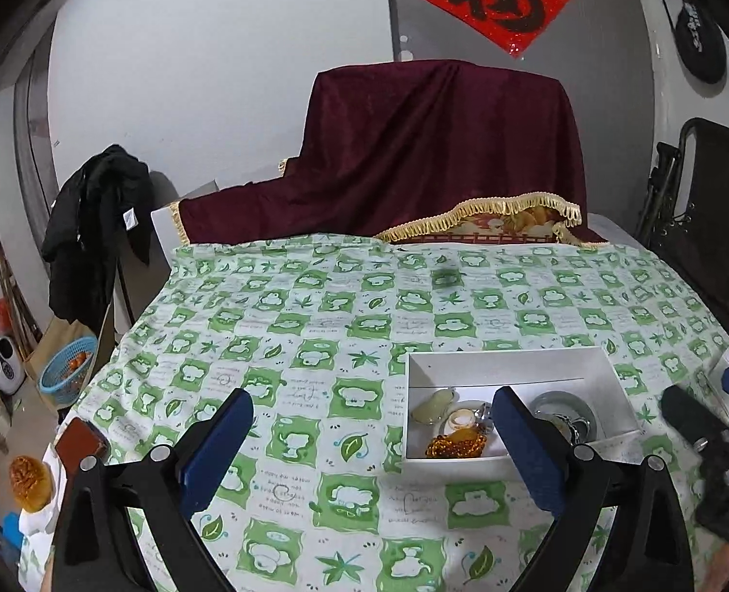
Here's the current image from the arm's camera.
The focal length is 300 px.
Tell me which of point (579, 292) and point (441, 447) is more distant from the lens.
A) point (579, 292)
B) point (441, 447)
A)
I need the actual distance from point (193, 210) to point (581, 128), not the on-screen one.
A) 66.9 in
B) 124.7 in
C) 19.3 in
D) 35.9 in
D)
Let me know the depth of point (355, 496).
A) 12.1 in
B) 6.9 in
C) 21.5 in
D) 38.2 in
B)
Compared with point (193, 210), is point (452, 149) farther from the camera?
A) Yes
B) No
B)
